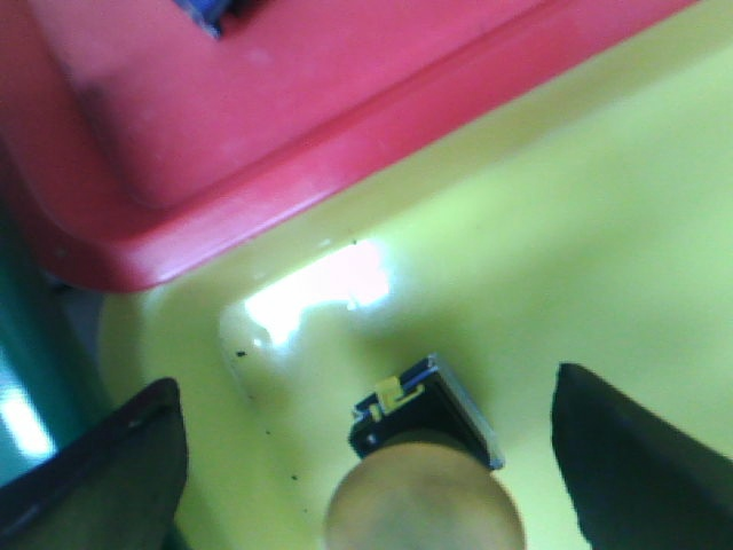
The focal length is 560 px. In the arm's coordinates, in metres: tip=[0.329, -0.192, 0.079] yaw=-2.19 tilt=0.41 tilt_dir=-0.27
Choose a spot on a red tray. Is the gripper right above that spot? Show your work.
Red tray: at (158, 143)
Where the gripper would land: (392, 381)
Error right in the picture ≈ -0.076 m
Error up in the picture ≈ 0.074 m
Picture right, in the arm's axes = (cos(yaw), sin(yaw)) = (cos(-2.19), sin(-2.19)) = (-0.580, -0.814)
Picture up, in the arm's axes = (-sin(yaw), cos(yaw)) = (0.814, -0.580)
Move = error right × picture right + error up × picture up = -0.076 × (-0.580, -0.814) + 0.074 × (0.814, -0.580) = (0.104, 0.019) m
New position = tip + move = (0.329, -0.192) + (0.104, 0.019) = (0.433, -0.173) m
Distance to move = √(0.104² + 0.019²) = 0.106 m
Lined up (within 0.02 m)? 0.106 ≥ 0.02, so no
